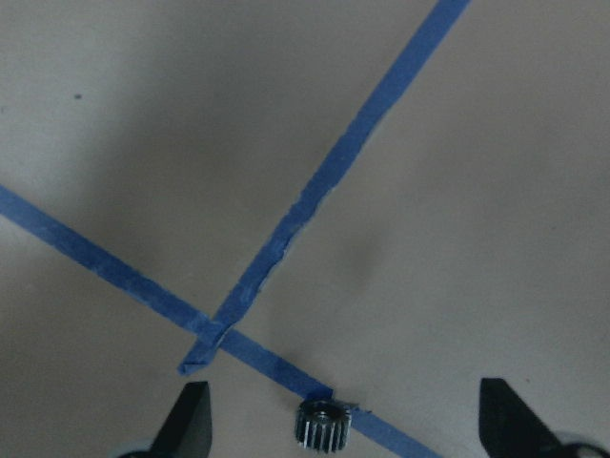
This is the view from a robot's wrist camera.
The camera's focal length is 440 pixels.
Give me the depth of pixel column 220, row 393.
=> Roughly 7.3 inches.
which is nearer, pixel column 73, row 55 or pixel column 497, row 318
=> Pretty sure it's pixel column 73, row 55.
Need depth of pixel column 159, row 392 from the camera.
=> The camera is 7.2 inches from pixel column 159, row 392.
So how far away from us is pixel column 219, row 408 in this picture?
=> It's about 7.3 inches away.
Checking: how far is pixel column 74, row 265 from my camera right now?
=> The camera is 6.8 inches from pixel column 74, row 265.
